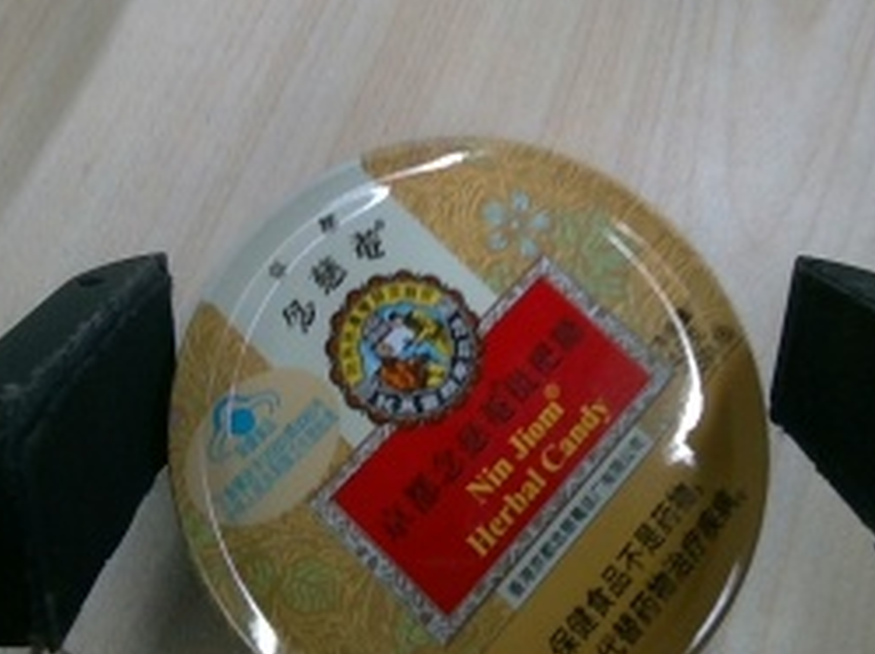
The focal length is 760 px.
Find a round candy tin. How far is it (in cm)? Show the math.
Pixel: (467, 410)
Endpoints: (176, 403), (761, 403)
Apparent size = 761 - 176 = 585 px
Actual size: about 6.9 cm
Depth = focal length * actual size / apparent size = 760 * 6.9 / 585 = 9.0 cm
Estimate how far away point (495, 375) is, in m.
0.090
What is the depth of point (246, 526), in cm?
8.4
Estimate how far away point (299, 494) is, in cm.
8.5
